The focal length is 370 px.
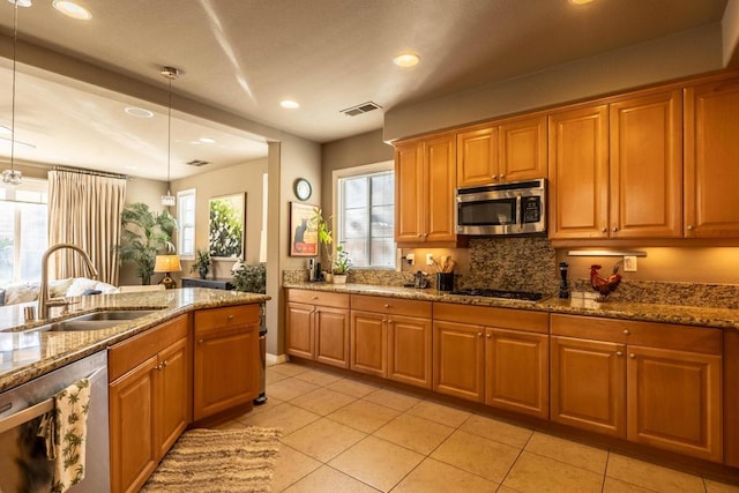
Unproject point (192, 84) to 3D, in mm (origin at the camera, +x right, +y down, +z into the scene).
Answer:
(-1453, -1325, 3061)

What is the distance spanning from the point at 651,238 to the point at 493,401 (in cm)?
155

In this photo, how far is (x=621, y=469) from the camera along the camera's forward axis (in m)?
2.16

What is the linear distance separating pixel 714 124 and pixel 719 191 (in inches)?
16.1

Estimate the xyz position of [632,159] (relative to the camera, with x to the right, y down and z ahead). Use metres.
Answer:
(1.75, -0.58, 2.49)

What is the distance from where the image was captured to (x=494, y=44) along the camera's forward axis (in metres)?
2.44

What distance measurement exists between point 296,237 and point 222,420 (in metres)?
2.09

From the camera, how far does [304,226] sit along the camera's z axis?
4367mm

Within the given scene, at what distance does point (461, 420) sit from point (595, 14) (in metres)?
2.78

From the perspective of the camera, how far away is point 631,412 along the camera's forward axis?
7.39 feet

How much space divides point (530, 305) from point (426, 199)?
1.33 meters

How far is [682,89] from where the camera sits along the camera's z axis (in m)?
2.34

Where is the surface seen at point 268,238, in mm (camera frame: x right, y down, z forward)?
(-1136, -91, 4199)

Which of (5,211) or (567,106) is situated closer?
(567,106)

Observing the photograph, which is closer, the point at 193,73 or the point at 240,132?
the point at 193,73

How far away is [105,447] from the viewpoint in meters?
1.52

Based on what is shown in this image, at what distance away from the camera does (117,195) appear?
6.77 metres

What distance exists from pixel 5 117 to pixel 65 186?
2.54m

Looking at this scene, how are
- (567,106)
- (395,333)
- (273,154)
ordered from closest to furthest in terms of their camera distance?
1. (567,106)
2. (395,333)
3. (273,154)

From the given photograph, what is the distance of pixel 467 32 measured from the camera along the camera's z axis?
2312 mm

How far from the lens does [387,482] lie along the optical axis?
6.66 feet

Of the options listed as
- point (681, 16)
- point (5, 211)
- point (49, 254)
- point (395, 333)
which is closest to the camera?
point (49, 254)

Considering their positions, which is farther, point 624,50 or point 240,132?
point 240,132
